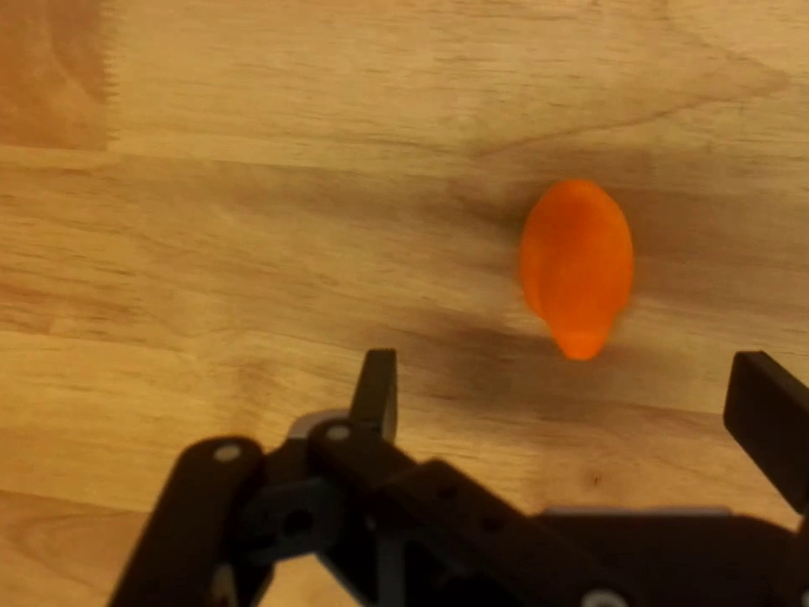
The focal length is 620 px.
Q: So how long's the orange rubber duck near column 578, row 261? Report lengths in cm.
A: 5.6 centimetres
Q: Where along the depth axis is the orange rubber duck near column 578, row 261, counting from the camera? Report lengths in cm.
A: 17.8 centimetres
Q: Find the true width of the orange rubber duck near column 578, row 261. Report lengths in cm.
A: 3.4 centimetres
